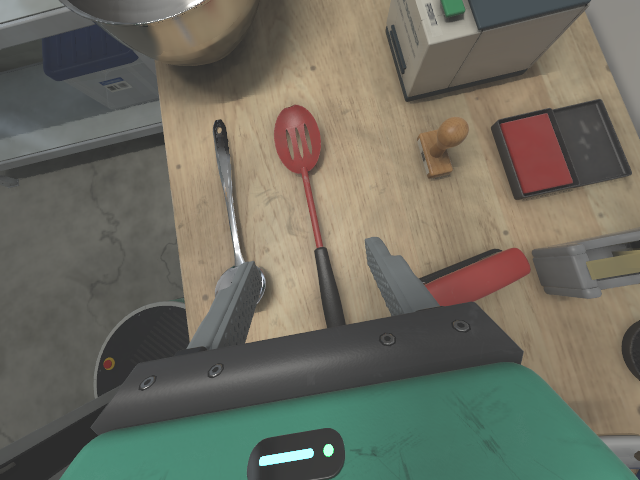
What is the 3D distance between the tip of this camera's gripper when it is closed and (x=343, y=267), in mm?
164

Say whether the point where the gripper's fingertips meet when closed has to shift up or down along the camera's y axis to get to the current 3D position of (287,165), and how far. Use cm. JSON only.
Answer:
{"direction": "up", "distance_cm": 12.1}

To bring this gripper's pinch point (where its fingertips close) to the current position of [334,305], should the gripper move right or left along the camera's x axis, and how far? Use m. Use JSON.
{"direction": "right", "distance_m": 0.024}

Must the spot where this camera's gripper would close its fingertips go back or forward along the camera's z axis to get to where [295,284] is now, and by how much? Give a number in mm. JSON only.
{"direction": "forward", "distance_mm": 160}

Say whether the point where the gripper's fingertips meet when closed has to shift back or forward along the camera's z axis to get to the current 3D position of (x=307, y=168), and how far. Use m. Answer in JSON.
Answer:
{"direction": "forward", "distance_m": 0.171}

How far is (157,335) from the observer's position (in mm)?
961

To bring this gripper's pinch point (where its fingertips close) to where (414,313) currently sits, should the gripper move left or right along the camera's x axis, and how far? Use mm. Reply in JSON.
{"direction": "right", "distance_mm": 35}

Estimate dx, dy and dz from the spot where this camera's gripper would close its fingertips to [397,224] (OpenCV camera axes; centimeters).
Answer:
(11.1, -3.6, 16.1)

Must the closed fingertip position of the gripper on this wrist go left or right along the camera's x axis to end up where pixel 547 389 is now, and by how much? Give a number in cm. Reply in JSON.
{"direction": "right", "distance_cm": 5.2}

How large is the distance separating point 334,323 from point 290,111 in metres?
0.298

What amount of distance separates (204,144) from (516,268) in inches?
17.31

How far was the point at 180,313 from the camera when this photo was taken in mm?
968

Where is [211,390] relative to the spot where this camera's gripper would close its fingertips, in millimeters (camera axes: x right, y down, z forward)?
(-23, 25, -100)

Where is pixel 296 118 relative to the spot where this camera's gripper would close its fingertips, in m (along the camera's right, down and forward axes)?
(-0.028, -0.190, 0.178)

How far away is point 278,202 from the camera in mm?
340

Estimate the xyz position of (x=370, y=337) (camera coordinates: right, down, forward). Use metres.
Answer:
(0.015, 0.028, 0.069)

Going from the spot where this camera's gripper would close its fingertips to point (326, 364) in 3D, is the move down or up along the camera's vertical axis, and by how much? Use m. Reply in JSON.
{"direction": "down", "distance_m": 0.018}

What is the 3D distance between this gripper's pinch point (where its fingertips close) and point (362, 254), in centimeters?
17.1

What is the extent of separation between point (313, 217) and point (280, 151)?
10.9 centimetres

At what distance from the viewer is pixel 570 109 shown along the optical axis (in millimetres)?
325
